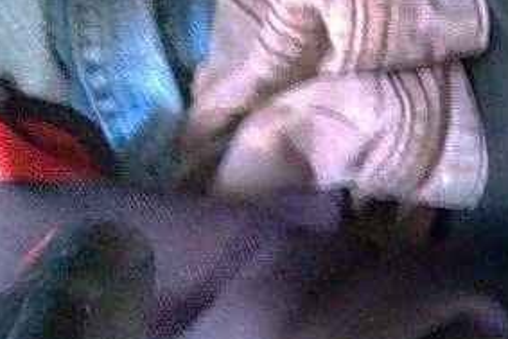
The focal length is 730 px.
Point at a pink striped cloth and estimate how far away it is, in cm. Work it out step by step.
Location: (332, 83)
Opposite edges: (212, 42), (470, 55)
Apparent size = sqrt((470 - 212)^2 + (55 - 42)^2) = 258 px
Physical size: about 7.3 cm
Distance from the camera = focal length * physical size / apparent size = 730 * 7.3 / 258 = 20.7 cm
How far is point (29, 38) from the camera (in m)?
0.186
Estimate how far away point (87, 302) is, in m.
0.076
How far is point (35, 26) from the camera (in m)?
0.186
